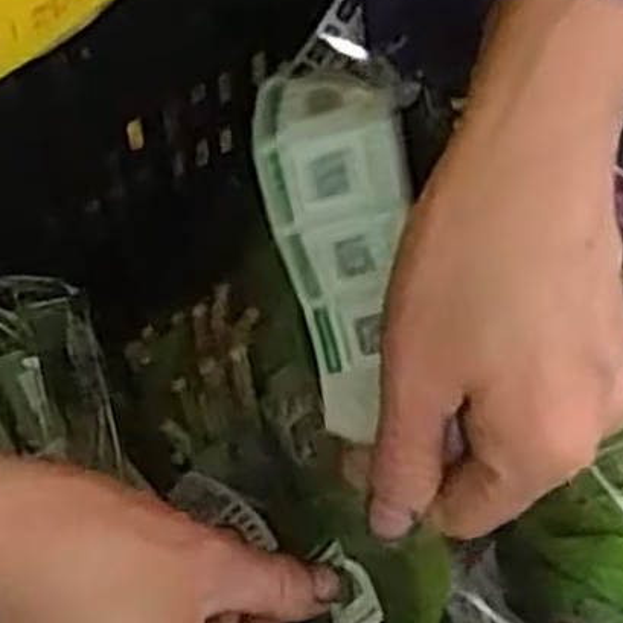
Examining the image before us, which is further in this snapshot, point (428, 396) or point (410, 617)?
point (410, 617)

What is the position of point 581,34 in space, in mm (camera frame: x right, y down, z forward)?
(59, -60, 251)

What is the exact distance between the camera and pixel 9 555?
266mm

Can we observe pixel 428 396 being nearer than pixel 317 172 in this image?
Yes

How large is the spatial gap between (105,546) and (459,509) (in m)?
0.09

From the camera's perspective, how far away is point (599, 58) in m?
0.26

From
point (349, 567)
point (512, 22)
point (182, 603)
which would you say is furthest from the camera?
point (349, 567)

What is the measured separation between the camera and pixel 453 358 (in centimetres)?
26.8

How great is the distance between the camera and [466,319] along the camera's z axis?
0.26 metres

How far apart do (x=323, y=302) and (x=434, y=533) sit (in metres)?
0.07

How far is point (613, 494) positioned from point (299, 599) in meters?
0.09

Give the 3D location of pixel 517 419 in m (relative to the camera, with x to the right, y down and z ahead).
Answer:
(0.049, 0.026, 0.267)

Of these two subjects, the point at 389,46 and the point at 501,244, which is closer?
the point at 501,244

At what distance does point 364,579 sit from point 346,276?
0.09m

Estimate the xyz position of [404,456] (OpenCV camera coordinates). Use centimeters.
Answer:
(2.4, 3.7, 28.6)

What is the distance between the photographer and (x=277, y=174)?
30.6 cm

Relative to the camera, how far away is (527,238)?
25.6cm

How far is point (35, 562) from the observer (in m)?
0.27

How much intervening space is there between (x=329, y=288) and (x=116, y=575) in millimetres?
99

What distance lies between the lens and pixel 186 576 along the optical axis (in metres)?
0.29

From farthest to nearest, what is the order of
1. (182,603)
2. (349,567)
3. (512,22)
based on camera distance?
(349,567) > (182,603) > (512,22)

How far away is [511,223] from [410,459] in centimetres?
6.8

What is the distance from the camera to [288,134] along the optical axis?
0.999ft
